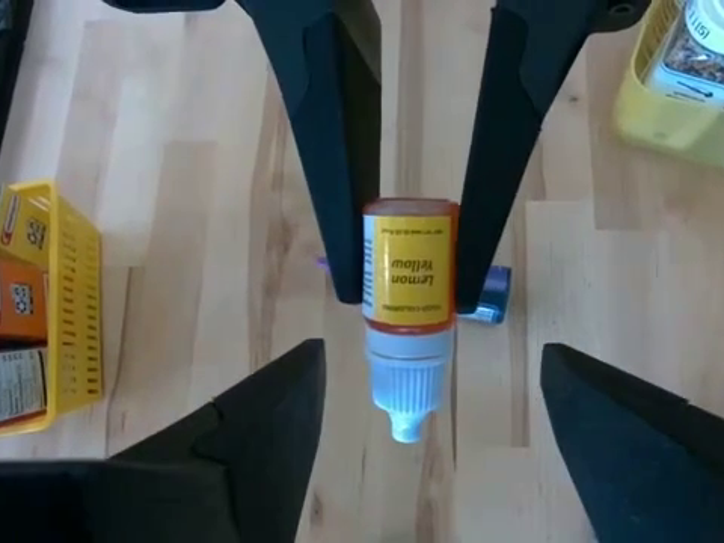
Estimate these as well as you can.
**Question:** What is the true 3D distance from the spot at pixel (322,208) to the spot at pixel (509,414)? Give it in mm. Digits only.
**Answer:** 240

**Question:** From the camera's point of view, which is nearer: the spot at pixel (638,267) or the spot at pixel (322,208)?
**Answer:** spot at pixel (322,208)

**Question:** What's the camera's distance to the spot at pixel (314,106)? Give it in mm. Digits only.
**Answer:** 88

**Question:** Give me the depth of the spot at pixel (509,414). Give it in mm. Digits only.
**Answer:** 289

